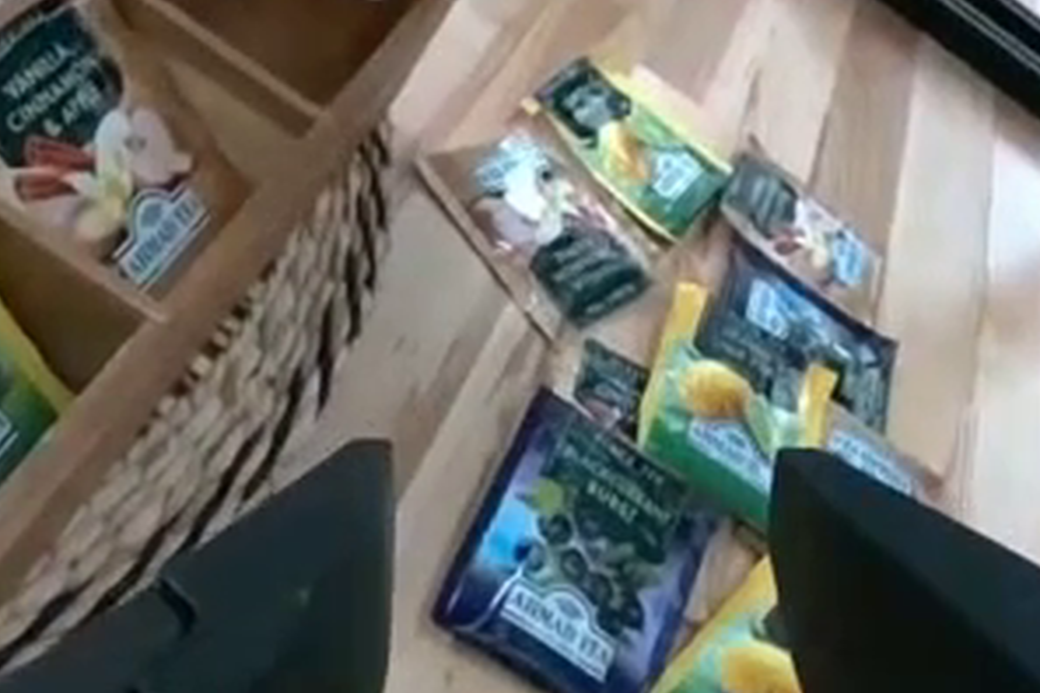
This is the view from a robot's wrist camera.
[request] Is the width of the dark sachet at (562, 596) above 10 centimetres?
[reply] nope
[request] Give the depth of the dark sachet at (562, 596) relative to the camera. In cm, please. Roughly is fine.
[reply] about 29 centimetres
